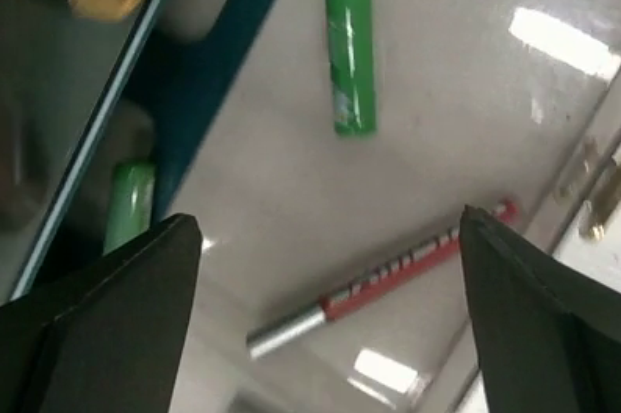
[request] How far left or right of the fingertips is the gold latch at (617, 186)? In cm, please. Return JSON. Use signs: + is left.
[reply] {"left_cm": -11.0}
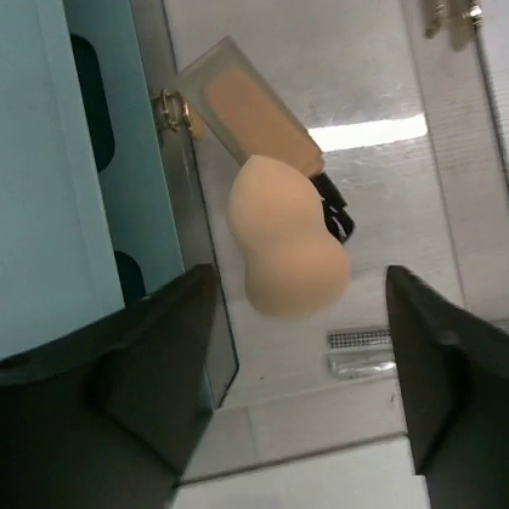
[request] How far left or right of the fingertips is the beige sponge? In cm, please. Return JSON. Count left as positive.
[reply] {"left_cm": 0.5}
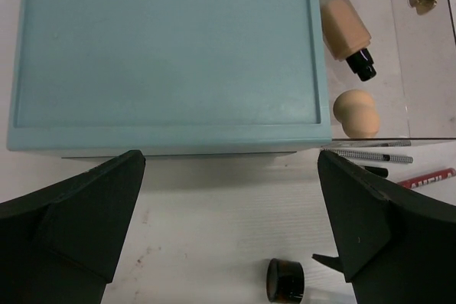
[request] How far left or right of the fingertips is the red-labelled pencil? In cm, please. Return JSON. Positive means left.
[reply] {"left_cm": -23.6}
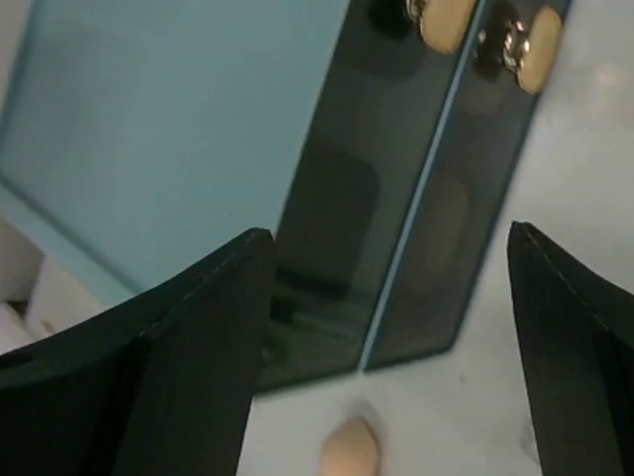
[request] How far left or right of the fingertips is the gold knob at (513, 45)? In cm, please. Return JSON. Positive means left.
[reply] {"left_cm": -5.2}
